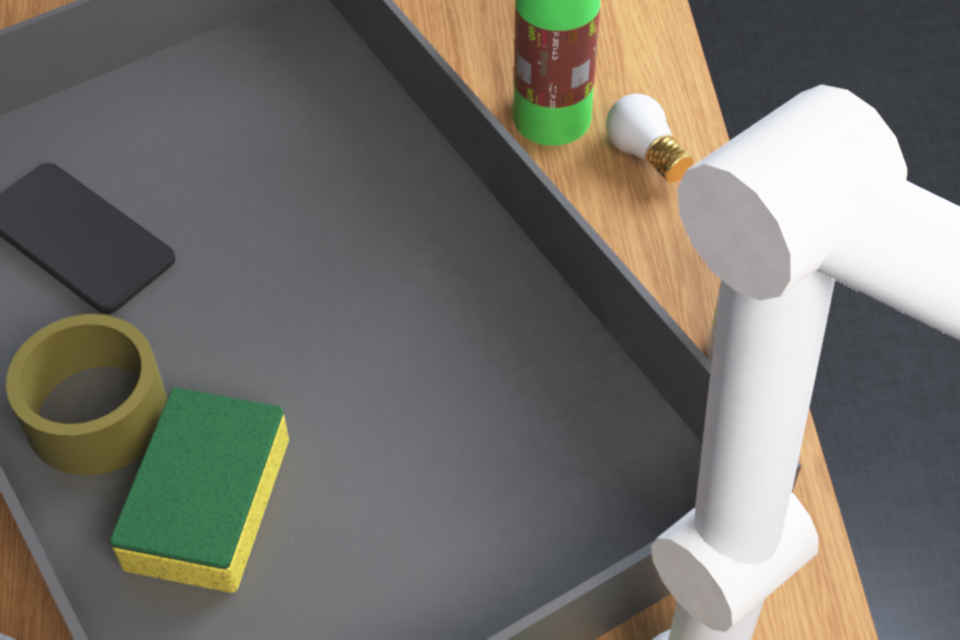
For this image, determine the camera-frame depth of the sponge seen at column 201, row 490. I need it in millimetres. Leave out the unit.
881
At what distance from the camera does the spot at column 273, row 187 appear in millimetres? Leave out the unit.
1075
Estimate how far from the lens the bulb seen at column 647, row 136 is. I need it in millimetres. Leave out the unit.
1061
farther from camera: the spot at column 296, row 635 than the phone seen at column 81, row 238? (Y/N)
N
